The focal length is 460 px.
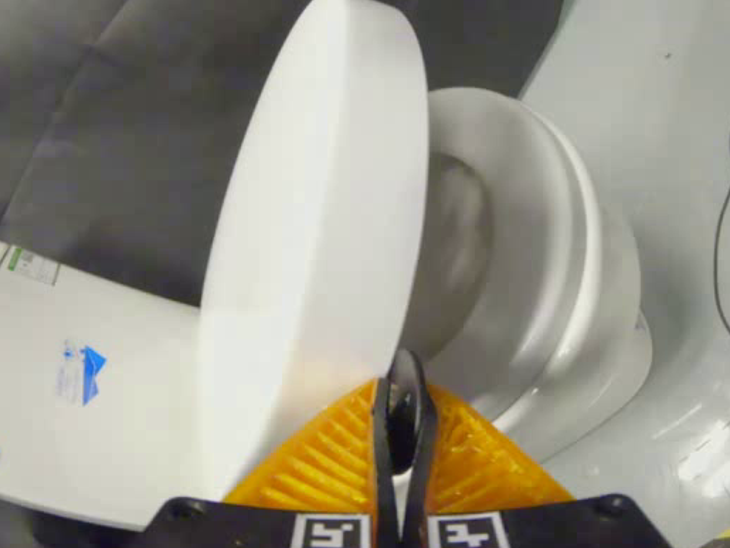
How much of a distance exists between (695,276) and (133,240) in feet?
2.684

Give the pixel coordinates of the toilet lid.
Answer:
(319, 250)

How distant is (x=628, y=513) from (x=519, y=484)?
0.027m

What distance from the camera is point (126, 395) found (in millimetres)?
416

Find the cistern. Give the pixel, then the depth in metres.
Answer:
[55, 382], 0.370 metres

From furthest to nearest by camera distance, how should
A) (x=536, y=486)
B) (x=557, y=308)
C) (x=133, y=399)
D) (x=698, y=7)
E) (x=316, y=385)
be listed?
(x=698, y=7), (x=133, y=399), (x=557, y=308), (x=316, y=385), (x=536, y=486)

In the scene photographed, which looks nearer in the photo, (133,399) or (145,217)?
(133,399)

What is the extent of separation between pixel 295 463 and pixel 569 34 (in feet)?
3.053

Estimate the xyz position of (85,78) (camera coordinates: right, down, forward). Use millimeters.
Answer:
(-403, -291, 511)

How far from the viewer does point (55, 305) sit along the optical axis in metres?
0.427

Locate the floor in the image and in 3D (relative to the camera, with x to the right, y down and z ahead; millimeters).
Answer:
(665, 48), at (488, -405, 554)

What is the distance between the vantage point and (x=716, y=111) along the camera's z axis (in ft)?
1.575

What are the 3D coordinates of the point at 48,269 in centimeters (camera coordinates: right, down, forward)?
(-36.7, 0.9, 45.0)

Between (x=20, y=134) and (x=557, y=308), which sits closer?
(x=557, y=308)

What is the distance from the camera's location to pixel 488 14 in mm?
666

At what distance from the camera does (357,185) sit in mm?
131

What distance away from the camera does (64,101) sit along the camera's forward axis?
1.698 feet

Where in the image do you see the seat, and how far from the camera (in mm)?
[546, 250], 227 mm

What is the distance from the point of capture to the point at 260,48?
0.578 metres

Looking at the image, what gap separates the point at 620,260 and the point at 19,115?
0.745m

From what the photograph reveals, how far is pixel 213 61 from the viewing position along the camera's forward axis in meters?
0.567
